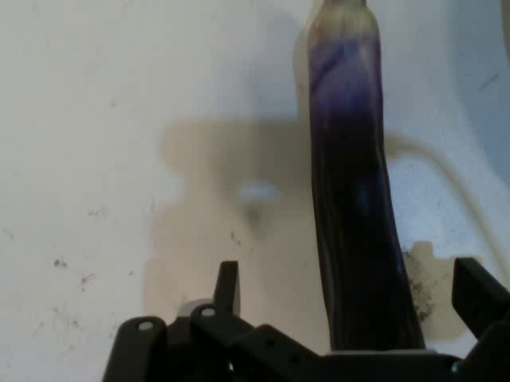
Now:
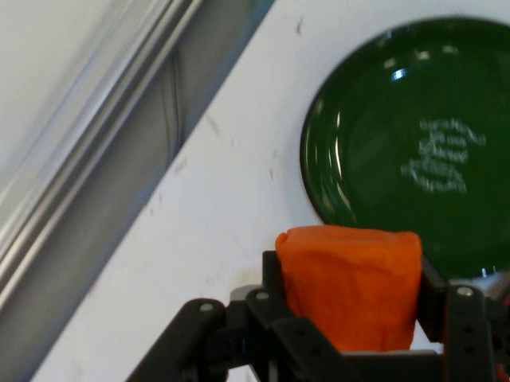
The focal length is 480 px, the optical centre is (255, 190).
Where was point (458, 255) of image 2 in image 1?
out of view
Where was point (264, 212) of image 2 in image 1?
out of view
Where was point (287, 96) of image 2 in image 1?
out of view
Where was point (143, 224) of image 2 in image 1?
out of view
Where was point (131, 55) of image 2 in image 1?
out of view
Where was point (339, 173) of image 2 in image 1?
out of view
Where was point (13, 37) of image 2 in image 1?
out of view
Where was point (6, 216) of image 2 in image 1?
out of view
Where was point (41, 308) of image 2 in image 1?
out of view
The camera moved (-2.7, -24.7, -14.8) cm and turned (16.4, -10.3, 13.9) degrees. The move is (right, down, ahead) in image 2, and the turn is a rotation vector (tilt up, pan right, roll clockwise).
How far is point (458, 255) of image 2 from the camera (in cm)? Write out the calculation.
In image 1: out of view, so can't triangulate
Depth by eye ~ 39.1 cm
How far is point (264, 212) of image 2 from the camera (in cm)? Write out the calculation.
In image 1: out of view, so can't triangulate
Depth by eye ~ 45.5 cm
